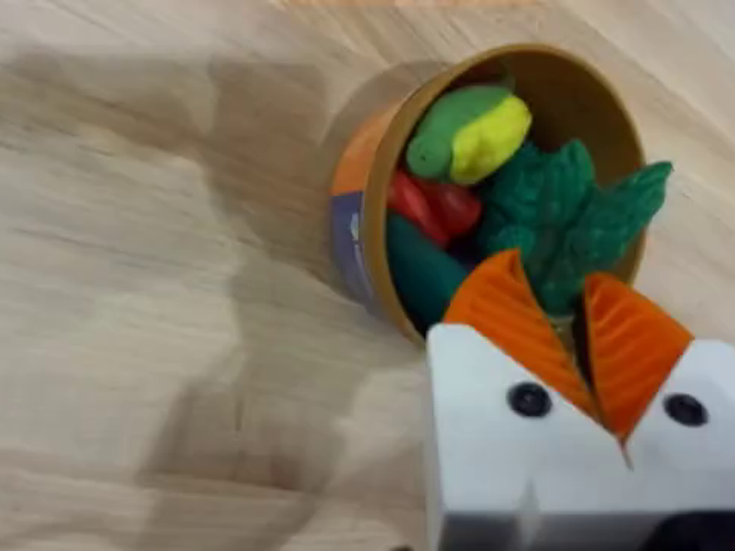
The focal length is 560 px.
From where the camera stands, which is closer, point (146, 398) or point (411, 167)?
point (411, 167)

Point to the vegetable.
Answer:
[574,216]

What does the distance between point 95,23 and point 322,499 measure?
252 mm

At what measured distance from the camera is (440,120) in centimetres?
22.8

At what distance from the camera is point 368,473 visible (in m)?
0.315

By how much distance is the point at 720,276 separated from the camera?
0.420 m

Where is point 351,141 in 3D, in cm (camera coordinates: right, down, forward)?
(-0.8, -6.8, 28.7)

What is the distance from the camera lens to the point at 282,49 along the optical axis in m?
0.276

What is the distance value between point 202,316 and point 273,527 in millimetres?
118

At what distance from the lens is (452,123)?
0.227m

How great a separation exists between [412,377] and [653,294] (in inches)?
7.91

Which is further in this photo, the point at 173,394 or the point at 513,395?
the point at 173,394

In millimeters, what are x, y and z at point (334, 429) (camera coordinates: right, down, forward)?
(-17, 84, 305)

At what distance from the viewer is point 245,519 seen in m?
0.290

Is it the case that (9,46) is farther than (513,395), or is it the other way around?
(9,46)

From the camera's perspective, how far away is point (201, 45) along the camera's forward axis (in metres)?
0.262

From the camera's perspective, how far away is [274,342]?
0.288 m

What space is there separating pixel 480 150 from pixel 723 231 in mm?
300
